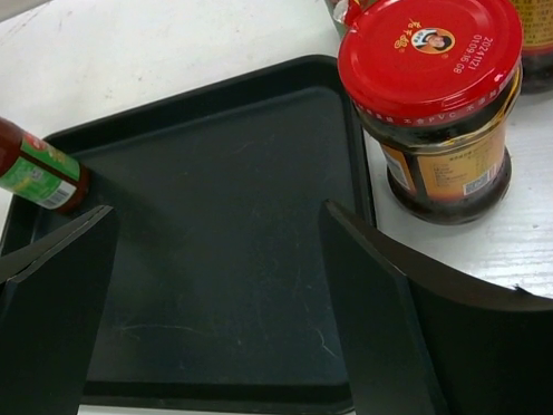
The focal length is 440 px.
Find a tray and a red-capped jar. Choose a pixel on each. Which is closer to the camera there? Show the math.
Tray: pixel (219, 175), depth ≈ 35.3 cm
Red-capped jar: pixel (432, 73), depth ≈ 15.9 cm
Compare the depths: 15.9 < 35.3
Closer: red-capped jar
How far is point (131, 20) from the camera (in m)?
0.52
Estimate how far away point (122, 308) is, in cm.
33.9
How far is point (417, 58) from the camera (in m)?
0.16
